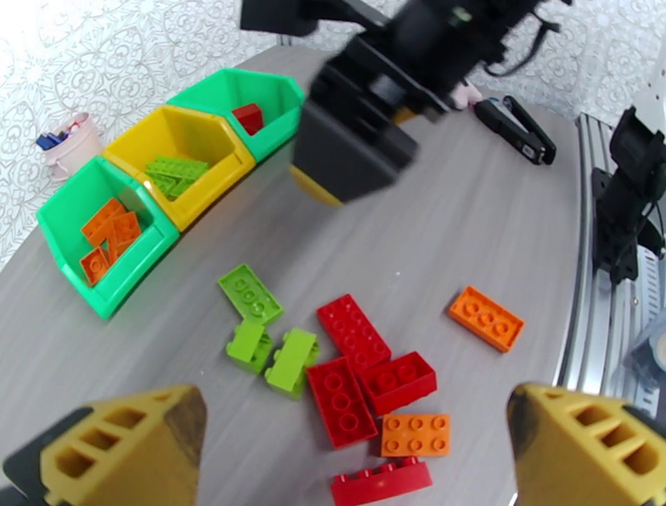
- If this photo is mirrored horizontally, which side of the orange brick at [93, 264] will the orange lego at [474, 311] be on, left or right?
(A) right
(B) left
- B
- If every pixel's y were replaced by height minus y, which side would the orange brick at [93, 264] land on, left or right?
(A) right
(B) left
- B
